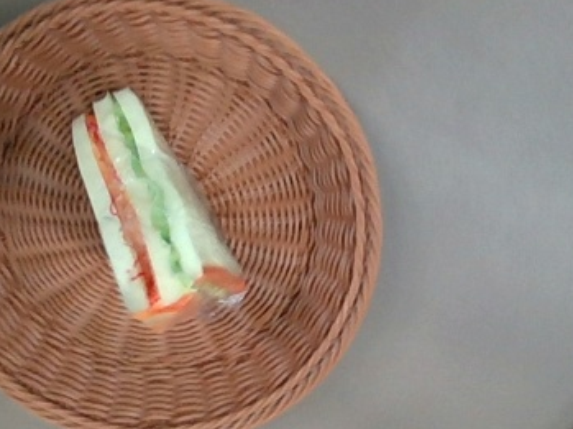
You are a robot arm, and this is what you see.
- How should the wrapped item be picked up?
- Grip it gently by its sides so the soft bread and filling don't get squashed.
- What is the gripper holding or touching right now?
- Nothing; no gripper is visible.
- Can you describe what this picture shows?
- A plastic-wrapped sandwich lies in a round brown woven basket on a plain grey surface.
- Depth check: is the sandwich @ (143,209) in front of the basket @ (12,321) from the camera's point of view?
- Yes.
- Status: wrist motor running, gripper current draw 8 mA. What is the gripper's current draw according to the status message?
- The gripper's current draw is 8 mA.
